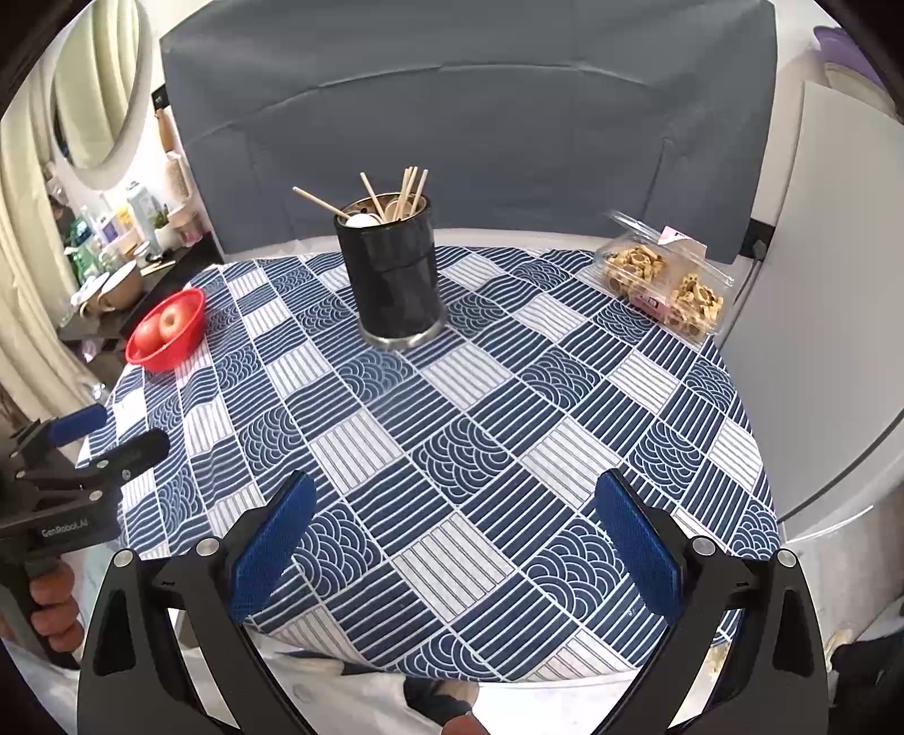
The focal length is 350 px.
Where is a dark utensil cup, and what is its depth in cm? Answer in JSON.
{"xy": [390, 261], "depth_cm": 33.6}
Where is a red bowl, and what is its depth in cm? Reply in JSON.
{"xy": [174, 353], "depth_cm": 40.5}
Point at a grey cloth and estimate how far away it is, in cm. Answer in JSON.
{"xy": [544, 116], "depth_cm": 41.8}
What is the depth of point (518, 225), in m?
0.582
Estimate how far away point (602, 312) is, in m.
0.445
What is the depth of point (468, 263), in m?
0.539
